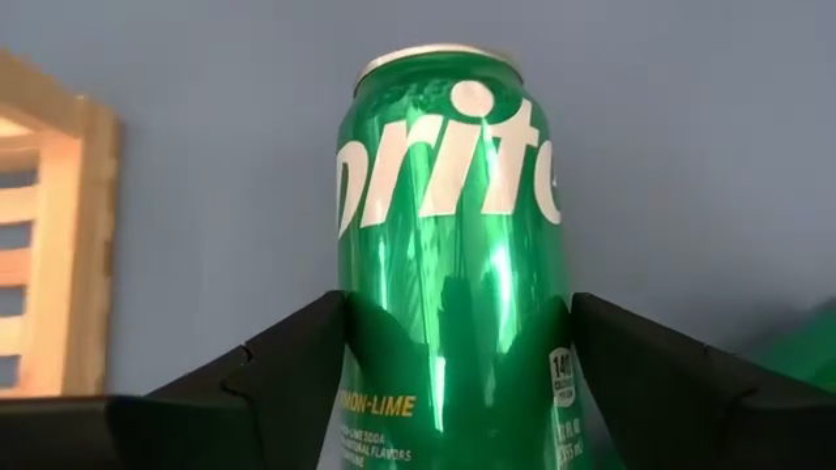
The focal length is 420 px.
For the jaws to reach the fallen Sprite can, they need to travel 0.4 cm left, 2.2 cm up and 1.1 cm back.
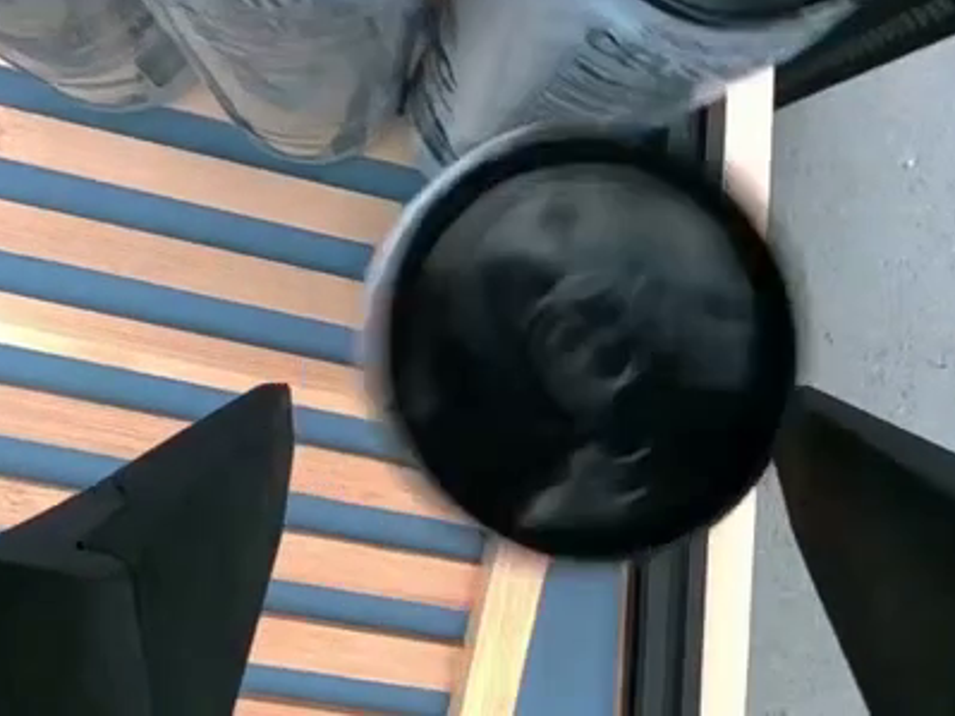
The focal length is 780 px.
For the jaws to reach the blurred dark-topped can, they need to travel 0.4 cm right, 1.6 cm up and 0.9 cm back.
